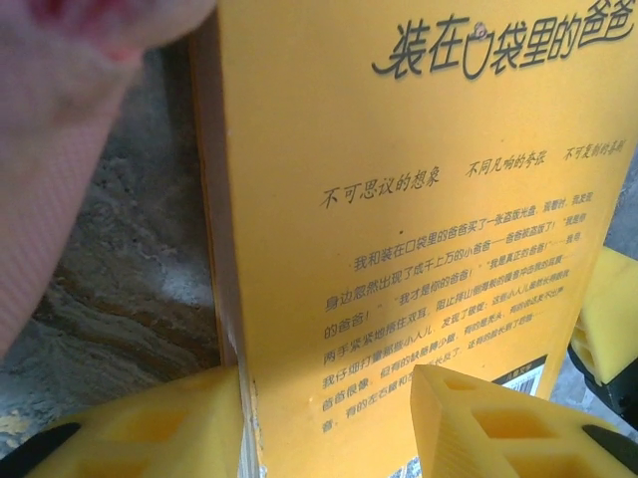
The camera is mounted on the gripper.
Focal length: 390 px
<question>What depth would a depth sensor at the camera report for the printed cover at pixel (419, 199)? Use cm. Tell me briefly.</question>
<answer>Maybe 8.9 cm.</answer>
<question>For my depth test, please say which of pixel (349, 18) and pixel (512, 167) is the farther object. Tell me briefly.</question>
<answer>It would be pixel (512, 167).</answer>
<question>Range to pixel (159, 304)? Use cm. Tell me briefly.</question>
<answer>Estimated at 8.1 cm.</answer>
<question>What is the distance between pixel (352, 94) and the printed cover at pixel (419, 199), measured point to point? Use cm. Tell me briefly.</question>
<answer>About 3.0 cm apart.</answer>
